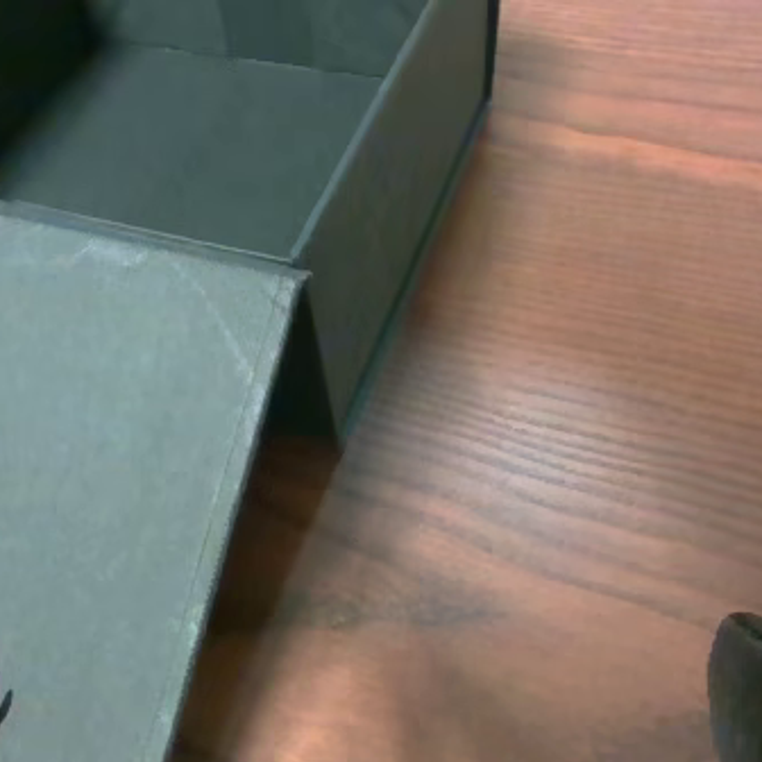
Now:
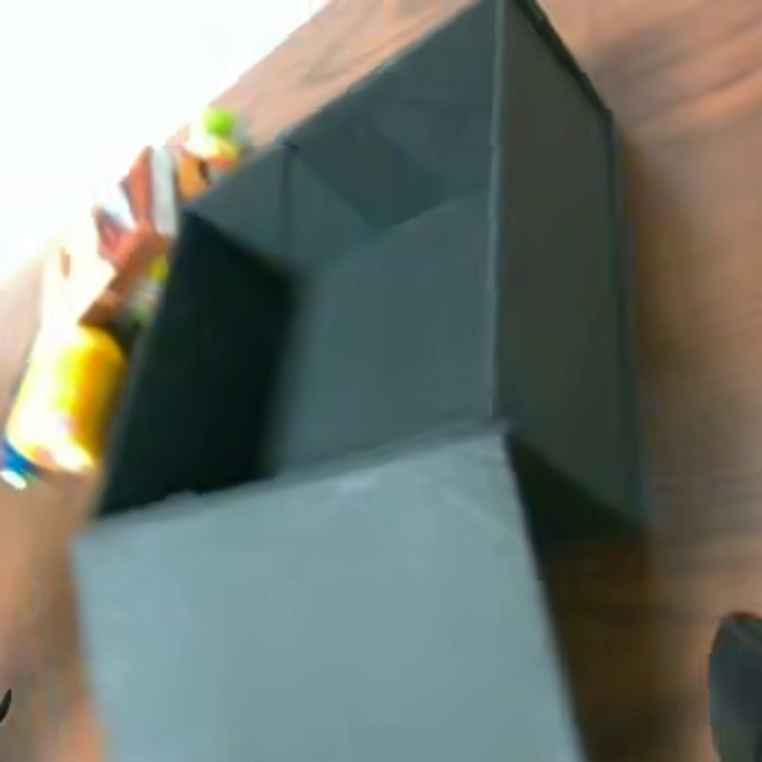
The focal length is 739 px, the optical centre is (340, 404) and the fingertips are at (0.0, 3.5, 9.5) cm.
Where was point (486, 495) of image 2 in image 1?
[252, 332]
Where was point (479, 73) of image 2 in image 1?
out of view
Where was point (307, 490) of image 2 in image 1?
[44, 232]
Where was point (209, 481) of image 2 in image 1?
out of view
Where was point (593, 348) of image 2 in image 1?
[385, 269]
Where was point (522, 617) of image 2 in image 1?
[225, 463]
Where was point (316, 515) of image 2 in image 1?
[44, 261]
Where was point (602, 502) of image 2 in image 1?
[330, 404]
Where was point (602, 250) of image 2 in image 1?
[429, 195]
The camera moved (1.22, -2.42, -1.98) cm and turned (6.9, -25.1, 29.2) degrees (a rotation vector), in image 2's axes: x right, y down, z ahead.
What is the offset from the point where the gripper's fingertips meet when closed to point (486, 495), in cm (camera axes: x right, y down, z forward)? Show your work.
Match in image 1: (252, 332)
Lens distortion: small
Corrected for the turn = (252, 332) rotated by (-6.9, 25.1, -29.2) degrees = (568, 388)
Parallax in y = 388 − 495 = -107 px
Pixels from centre = 388 − 404 = -16 px
Depth = (focal length × move down − pixels from centre × move ahead) ÷ parallax = (739 × (-2.42) − (-16) × (-1.98)) ÷ (-107) = (-1788.38 − 31.68) ÷ (-107) = -1820.06 ÷ (-107) = 17.0 cm
Right of the camera = (x − centre x) × depth ÷ focal length = (486 − 340) × 17.0 ÷ 739 = 3.4 cm
Down from the camera = (y − centre y) × depth ÷ focal length = (495 − 404) × 17.0 ÷ 739 = 2.1 cm
Offset = (right, down, depth) − fingertips = (3.4, 2.1, 17.0) − (0.0, 3.5, 9.5) = (3.4, -1.4, 7.5) cm
If I closed now, would that point be between the fingertips? no
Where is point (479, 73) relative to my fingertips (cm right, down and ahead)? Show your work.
Match in image 1: out of view, so can't triangulate
Depth ≈ 28.9 cm
Right of the camera = (x − centre x) × depth ÷ focal length = (479 − 340) × 28.9 ÷ 739 = 5.4 cm
Down from the camera = (y − centre y) × depth ÷ focal length = (73 − 404) × 28.9 ÷ 739 = -12.9 cm
Offset = (right, down, depth) − fingertips = (5.4, -12.9, 28.9) − (0.0, 3.5, 9.5) = (5.4, -16.4, 19.4) cm
If I closed now, would that point be between the fingertips? no
